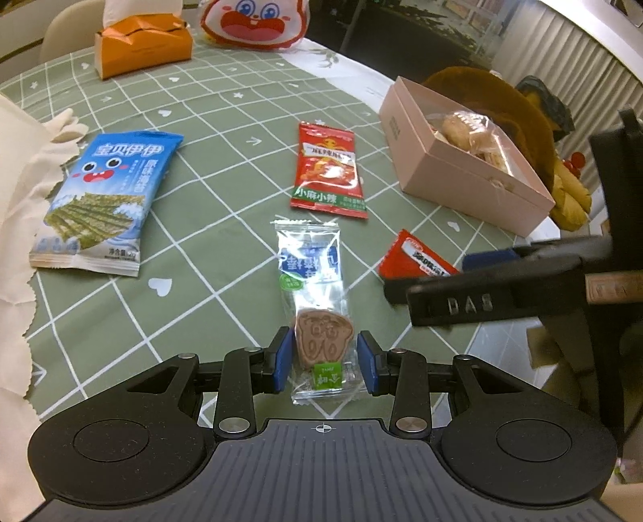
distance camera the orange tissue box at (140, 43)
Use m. 0.284
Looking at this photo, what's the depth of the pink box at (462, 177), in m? 0.270
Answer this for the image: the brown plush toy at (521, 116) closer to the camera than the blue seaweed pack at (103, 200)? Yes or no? no
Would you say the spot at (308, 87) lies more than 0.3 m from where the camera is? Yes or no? yes
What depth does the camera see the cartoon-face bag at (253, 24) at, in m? 0.411
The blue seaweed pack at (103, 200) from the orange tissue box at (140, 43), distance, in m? 0.322
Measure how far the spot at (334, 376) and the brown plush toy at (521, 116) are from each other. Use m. 0.853
